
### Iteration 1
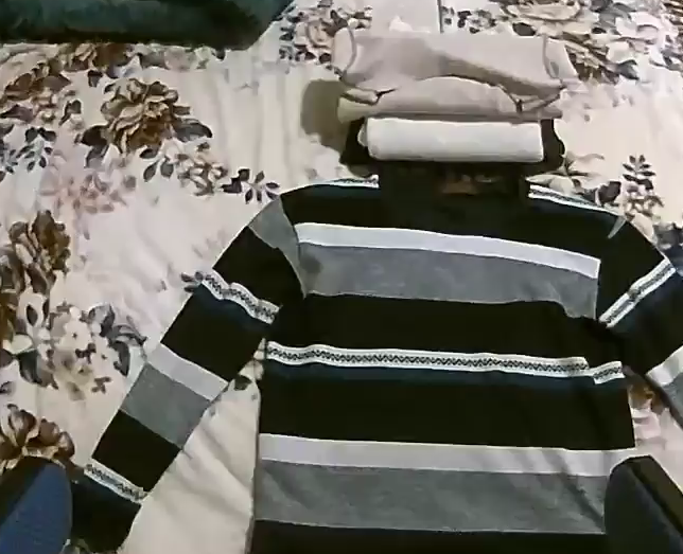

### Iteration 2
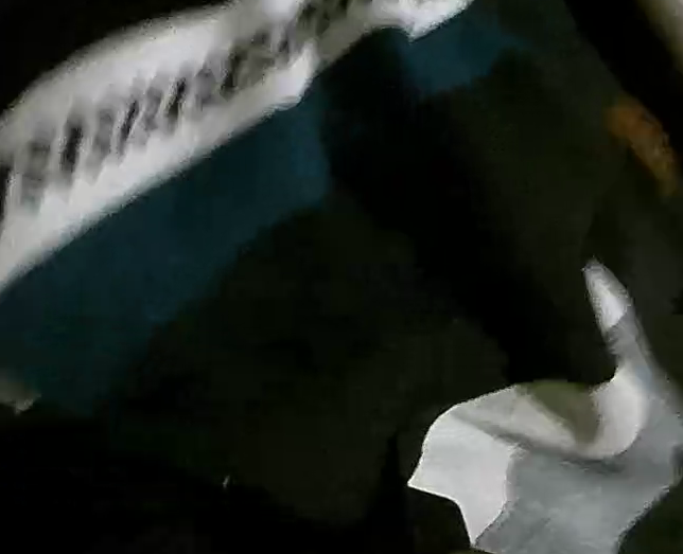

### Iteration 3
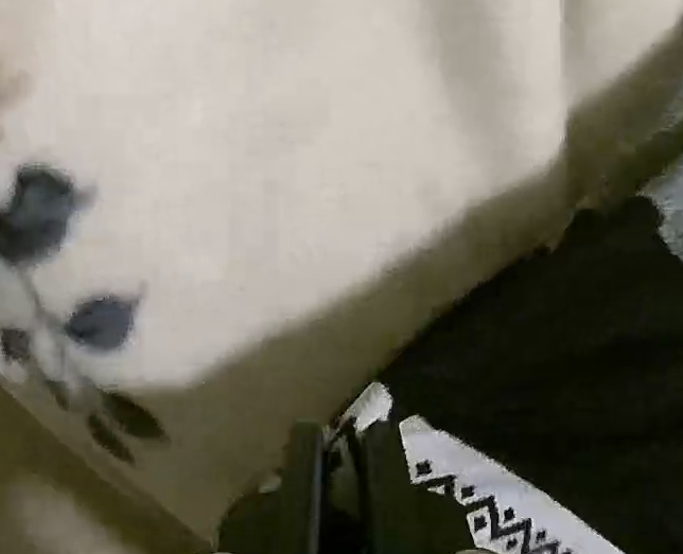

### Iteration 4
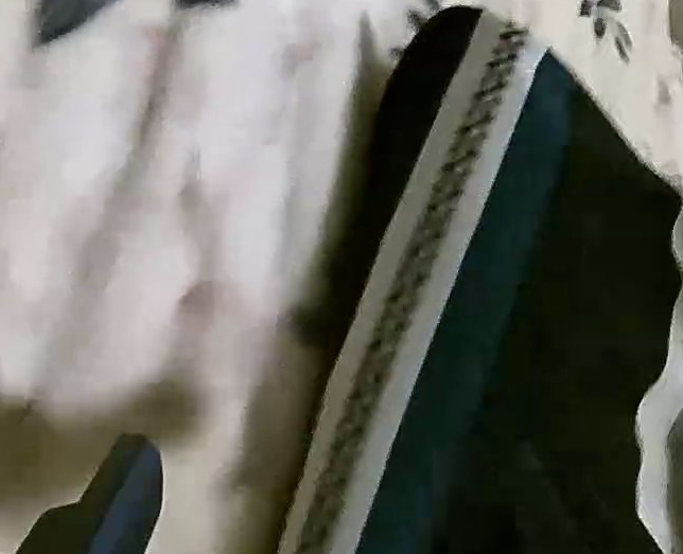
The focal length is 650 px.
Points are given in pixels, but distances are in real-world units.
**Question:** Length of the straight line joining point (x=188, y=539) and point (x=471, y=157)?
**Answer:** Roughly 4.9 inches

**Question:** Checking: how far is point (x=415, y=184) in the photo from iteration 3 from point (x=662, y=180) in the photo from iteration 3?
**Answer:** Roughly 2.8 inches

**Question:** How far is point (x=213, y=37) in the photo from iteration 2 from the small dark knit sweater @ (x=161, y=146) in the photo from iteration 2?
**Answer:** Roughly 0.9 inches

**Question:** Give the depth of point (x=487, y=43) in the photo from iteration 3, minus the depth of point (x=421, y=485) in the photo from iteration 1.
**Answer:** -19.2 inches

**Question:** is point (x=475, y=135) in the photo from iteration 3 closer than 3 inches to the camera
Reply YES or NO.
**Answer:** NO

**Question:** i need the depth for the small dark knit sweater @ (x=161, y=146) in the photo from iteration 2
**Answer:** Roughly 4.2 inches

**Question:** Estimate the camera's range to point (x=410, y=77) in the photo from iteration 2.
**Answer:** Roughly 5.3 inches

